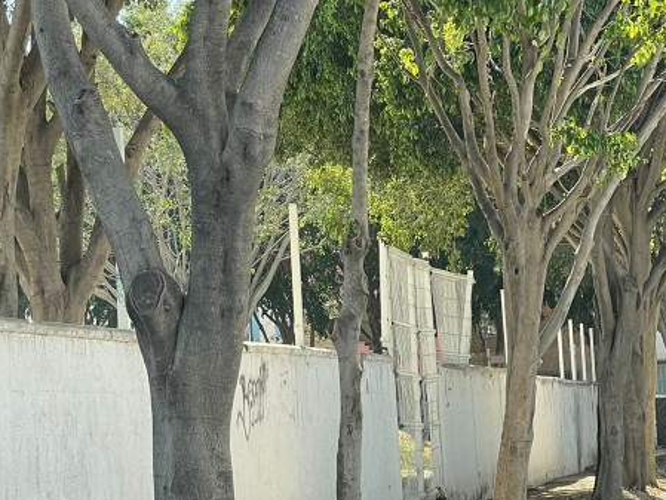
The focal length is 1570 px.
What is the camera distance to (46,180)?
1463 cm

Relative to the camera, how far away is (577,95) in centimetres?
1635

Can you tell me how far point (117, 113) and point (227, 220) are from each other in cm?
2378

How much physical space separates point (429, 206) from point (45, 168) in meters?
11.3

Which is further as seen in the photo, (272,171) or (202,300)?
(272,171)

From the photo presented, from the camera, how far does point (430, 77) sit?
1787 centimetres

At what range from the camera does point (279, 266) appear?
39103 millimetres

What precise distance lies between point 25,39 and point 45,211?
2.78m

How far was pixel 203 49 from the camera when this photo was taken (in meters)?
7.60

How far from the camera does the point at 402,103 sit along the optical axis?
18.8 m

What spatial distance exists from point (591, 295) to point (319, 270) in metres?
7.02

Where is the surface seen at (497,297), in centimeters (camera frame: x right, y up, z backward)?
(418, -120, -4000)

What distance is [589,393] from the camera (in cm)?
4018

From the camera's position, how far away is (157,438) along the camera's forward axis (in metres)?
7.32

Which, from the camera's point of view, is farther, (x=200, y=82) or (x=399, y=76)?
(x=399, y=76)

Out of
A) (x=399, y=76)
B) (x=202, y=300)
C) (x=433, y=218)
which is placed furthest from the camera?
(x=433, y=218)

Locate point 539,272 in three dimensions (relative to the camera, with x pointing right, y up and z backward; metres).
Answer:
(2.09, -0.22, -15.97)

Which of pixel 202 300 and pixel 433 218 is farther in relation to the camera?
pixel 433 218

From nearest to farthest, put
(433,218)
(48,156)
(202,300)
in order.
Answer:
(202,300)
(48,156)
(433,218)

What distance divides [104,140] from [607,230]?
1589cm

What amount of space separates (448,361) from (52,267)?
9108 mm

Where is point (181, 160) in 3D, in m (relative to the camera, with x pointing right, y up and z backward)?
(-3.16, 1.86, -32.66)

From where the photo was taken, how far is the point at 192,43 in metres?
7.60
